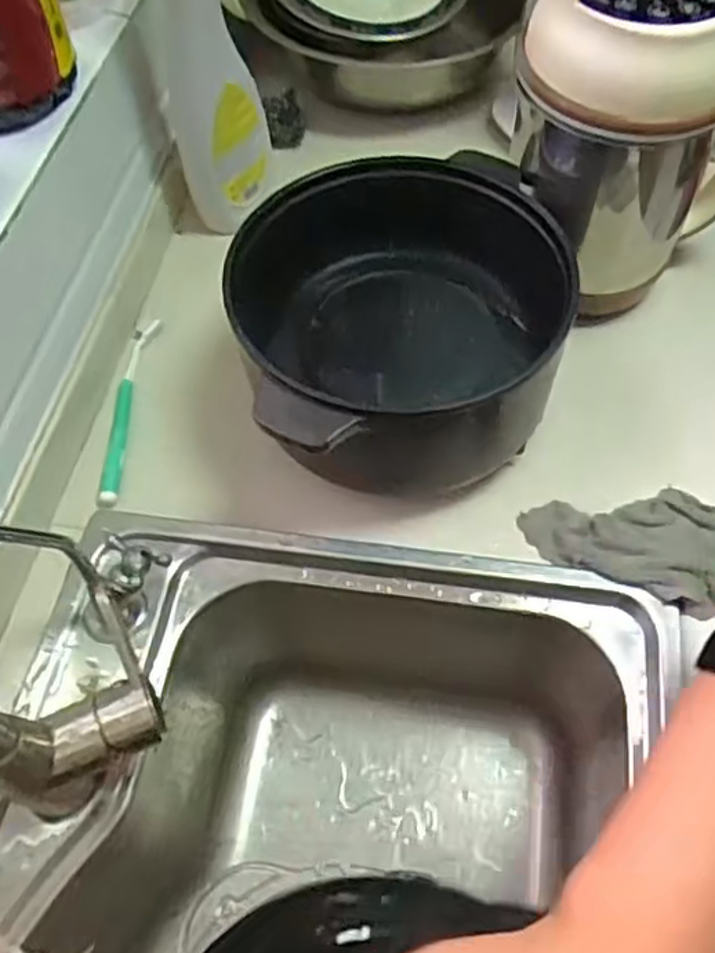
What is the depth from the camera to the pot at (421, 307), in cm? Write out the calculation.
Edge pixels: (222, 305), (578, 305)
Physical size parallel to the image plane ≈ 27.0 cm
Apparent size = 578 - 222 = 356 px
Focal length ≈ 800 px
Depth = focal length * physical size / apparent size = 800 * 27.0 / 356 = 60.7 cm
